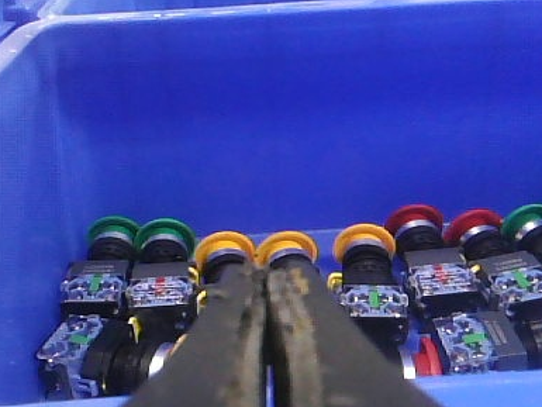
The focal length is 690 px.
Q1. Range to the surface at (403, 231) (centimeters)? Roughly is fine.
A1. 43cm

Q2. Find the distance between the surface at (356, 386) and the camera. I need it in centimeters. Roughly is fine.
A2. 8cm

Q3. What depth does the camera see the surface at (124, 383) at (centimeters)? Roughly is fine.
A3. 35cm

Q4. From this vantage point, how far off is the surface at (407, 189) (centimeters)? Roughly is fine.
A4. 46cm

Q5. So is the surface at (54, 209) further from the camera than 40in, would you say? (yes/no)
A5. no

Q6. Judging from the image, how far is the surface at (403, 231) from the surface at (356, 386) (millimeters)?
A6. 352mm

